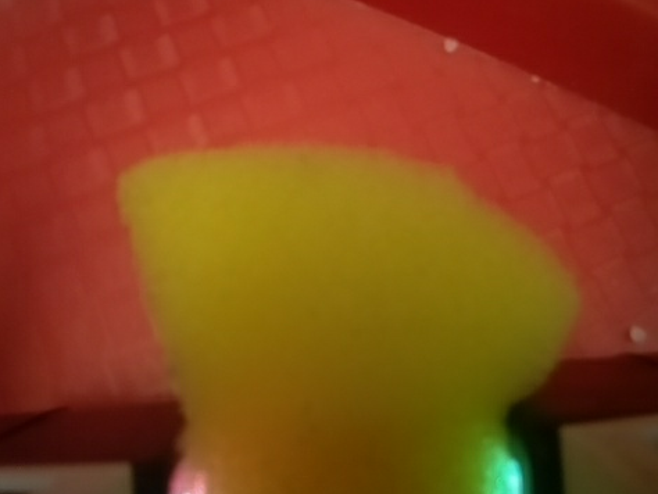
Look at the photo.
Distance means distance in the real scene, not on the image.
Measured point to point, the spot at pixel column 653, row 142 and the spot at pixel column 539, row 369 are 50 millimeters apart.
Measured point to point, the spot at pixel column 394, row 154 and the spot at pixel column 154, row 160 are 40 millimeters apart.
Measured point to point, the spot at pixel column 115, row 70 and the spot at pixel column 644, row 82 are 90 millimeters apart.
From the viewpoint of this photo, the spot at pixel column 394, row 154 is 78 millimeters away.
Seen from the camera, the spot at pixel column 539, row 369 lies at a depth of 65 millimeters.
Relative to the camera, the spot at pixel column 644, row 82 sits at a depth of 74 millimeters.
